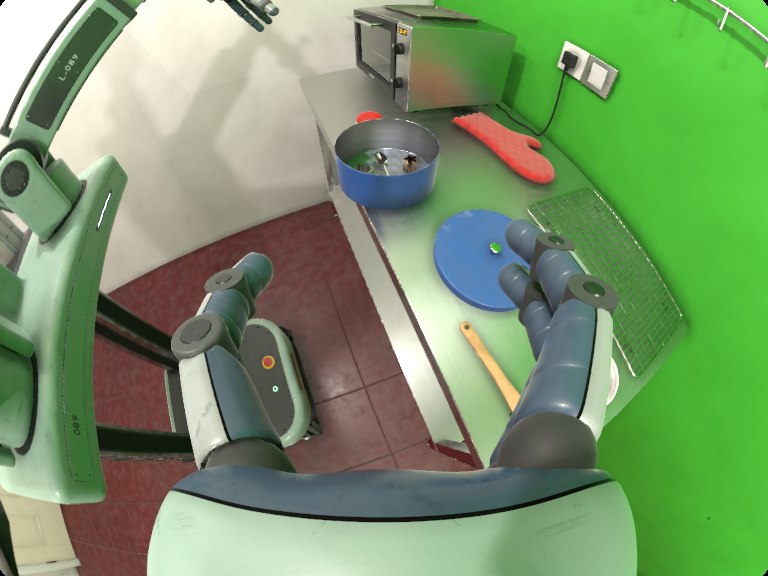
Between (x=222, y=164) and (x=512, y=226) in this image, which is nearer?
(x=512, y=226)

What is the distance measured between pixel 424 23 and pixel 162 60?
92.8 centimetres

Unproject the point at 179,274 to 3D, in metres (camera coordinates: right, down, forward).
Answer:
(-1.193, -0.079, 1.381)

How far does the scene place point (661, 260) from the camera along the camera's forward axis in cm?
44.9

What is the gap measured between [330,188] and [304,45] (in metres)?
0.705

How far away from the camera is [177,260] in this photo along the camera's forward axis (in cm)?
142.6

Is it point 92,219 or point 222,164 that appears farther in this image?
point 222,164

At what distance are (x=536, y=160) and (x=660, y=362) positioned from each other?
526 millimetres

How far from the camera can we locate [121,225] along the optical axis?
41.00 inches

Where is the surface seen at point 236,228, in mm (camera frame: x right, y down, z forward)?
(-849, -343, 1480)

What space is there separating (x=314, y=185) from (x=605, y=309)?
1577 millimetres

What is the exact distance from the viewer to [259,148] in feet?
3.713

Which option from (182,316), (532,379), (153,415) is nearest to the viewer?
(532,379)

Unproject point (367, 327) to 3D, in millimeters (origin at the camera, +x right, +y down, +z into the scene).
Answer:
(-72, 174, 1252)

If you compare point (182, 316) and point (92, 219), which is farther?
point (182, 316)

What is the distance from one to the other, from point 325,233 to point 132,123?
3.685 ft

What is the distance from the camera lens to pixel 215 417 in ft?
0.169

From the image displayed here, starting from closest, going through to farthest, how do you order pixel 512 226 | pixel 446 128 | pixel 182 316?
pixel 512 226 → pixel 446 128 → pixel 182 316

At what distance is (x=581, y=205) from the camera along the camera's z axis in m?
0.521

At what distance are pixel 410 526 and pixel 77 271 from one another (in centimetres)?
48.7

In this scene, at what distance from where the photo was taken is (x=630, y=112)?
38.4cm

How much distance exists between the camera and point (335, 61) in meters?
0.907

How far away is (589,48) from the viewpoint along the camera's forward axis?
383mm
